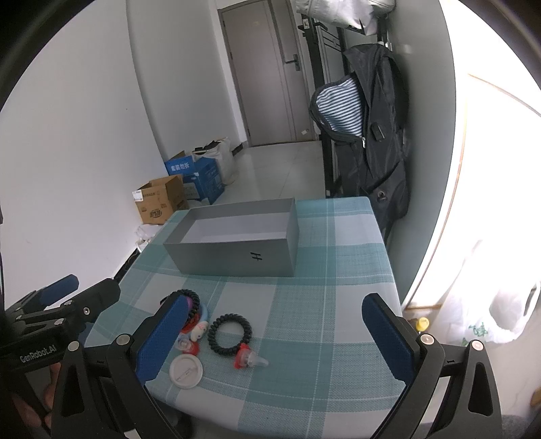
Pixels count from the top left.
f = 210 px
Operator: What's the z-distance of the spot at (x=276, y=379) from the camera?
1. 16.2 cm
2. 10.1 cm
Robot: 1. 16.2 cm
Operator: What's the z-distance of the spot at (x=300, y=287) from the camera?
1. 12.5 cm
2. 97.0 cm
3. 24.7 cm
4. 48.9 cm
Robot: 3. 24.7 cm
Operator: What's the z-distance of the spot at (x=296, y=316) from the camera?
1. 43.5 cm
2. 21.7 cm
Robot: 2. 21.7 cm
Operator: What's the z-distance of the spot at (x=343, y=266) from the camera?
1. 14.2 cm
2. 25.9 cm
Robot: 2. 25.9 cm
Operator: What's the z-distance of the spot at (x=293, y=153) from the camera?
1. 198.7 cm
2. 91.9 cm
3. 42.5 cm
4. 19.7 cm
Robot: 1. 198.7 cm
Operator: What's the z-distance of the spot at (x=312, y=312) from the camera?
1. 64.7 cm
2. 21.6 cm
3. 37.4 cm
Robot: 2. 21.6 cm
